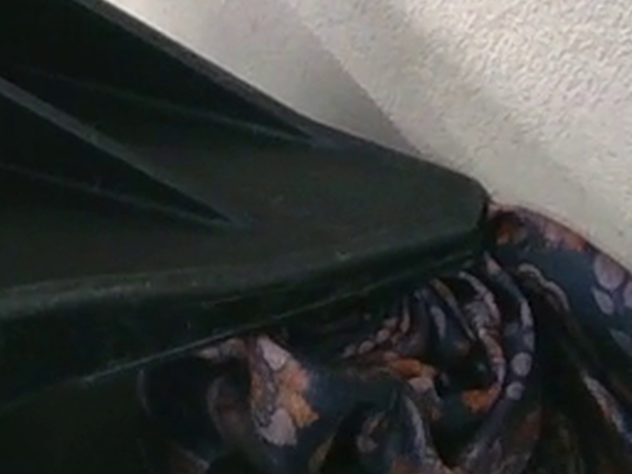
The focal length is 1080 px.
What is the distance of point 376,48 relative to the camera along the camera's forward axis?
0.171 meters

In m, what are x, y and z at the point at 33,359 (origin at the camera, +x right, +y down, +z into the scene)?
(-0.032, 0.014, 0.120)

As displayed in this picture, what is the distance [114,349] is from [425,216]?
4.7 cm

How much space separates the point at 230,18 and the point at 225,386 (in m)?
0.083

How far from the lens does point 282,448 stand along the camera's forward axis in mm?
134

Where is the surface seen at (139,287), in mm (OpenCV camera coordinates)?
(-21, 6, 125)

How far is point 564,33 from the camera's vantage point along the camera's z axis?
137mm

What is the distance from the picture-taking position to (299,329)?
14.4cm

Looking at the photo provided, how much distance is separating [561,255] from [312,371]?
38 millimetres

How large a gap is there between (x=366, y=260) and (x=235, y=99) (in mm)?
33

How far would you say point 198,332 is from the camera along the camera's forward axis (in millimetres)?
133

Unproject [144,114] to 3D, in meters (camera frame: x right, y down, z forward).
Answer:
(-0.025, -0.018, 0.157)

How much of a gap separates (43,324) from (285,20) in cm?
9.0

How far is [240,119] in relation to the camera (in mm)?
157

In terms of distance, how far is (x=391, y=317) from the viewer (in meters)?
0.150

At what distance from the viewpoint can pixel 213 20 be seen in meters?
0.211

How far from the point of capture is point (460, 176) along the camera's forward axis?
0.511 ft
